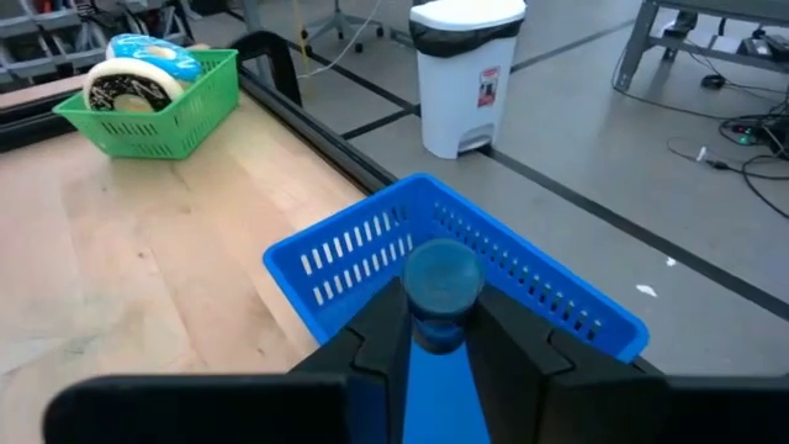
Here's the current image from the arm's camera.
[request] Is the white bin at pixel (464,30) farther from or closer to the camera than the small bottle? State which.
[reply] farther
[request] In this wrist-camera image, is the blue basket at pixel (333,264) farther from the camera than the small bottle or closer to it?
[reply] farther
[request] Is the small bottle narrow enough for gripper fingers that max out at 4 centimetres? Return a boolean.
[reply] true
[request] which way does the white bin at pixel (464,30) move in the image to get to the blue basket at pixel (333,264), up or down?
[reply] down
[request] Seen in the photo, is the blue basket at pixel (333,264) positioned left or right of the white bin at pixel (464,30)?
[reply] left
